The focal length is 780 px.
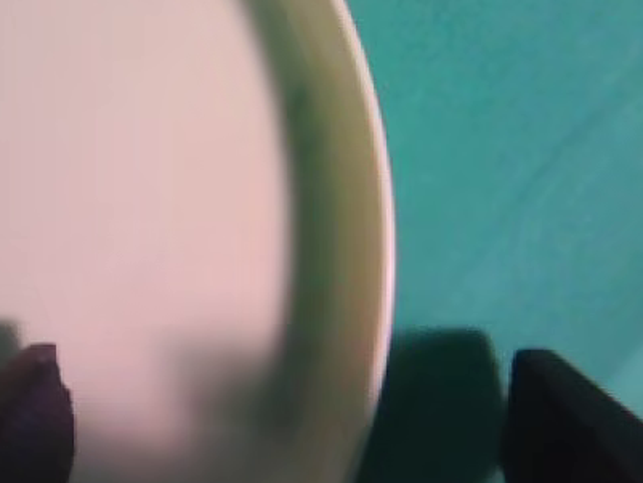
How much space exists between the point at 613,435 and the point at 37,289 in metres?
0.079

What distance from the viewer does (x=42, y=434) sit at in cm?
10.5

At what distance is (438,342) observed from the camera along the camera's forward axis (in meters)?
0.135

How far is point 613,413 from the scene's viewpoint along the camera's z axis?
9.8 cm

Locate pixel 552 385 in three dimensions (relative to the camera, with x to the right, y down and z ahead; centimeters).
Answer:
(2.9, 1.8, 10.4)

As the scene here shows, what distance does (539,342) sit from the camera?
0.136 metres

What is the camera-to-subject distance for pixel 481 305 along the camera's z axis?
135 mm

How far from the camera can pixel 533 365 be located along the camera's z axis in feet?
0.361

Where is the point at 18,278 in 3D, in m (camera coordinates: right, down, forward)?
(-0.044, 0.005, 0.115)

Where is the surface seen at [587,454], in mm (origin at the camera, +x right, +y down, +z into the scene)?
(30, 24, 94)

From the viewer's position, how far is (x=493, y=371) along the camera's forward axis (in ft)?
0.446

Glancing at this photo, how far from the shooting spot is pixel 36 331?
0.116 meters

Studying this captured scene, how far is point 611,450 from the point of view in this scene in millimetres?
90
